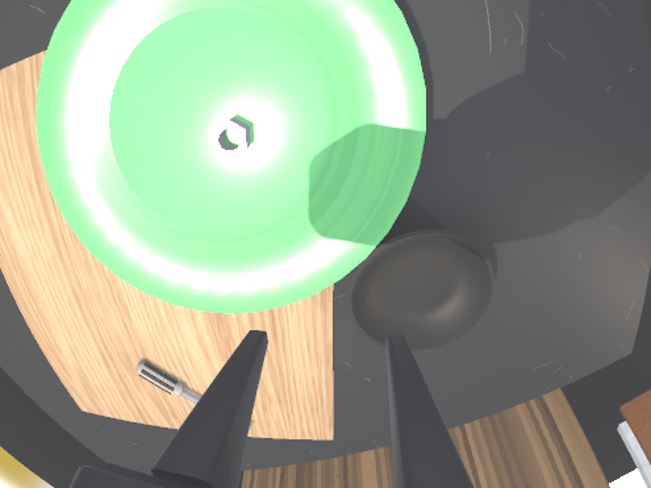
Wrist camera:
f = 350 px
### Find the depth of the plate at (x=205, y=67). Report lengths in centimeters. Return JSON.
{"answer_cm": 17.4}

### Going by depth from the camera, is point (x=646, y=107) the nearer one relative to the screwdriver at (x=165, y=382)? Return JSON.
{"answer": true}

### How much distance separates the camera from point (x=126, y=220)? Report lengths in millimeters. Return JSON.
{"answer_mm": 213}

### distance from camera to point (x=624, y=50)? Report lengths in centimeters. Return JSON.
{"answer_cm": 15.1}

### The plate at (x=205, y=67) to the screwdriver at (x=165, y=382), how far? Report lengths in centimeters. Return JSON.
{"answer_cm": 26.3}

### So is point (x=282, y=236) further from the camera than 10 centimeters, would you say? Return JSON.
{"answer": true}

